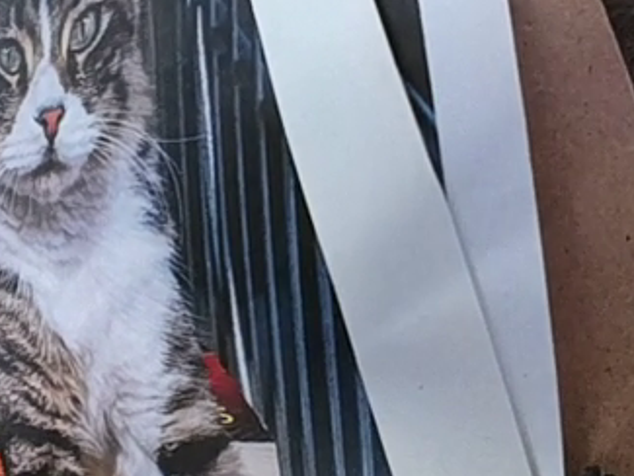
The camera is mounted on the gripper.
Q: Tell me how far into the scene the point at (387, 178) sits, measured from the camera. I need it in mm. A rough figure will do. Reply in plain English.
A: The distance between the lens and the point at (387, 178) is 117 millimeters.
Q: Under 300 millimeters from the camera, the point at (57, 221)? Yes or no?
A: Yes.
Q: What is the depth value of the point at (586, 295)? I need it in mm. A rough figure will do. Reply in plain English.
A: From where the picture was taken, the point at (586, 295) is about 100 millimeters away.
